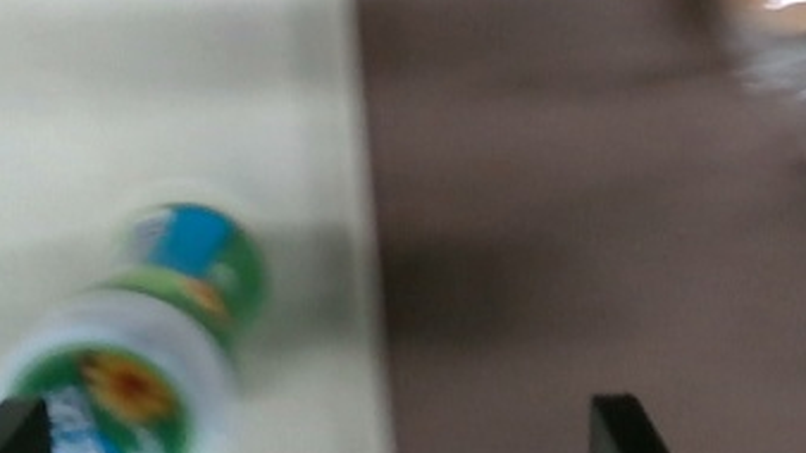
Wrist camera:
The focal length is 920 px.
Image vertical correction to aim the jaws at the tray at (146, 39): up
sensor-to-tray at (146, 39) distance (inches): 10.9
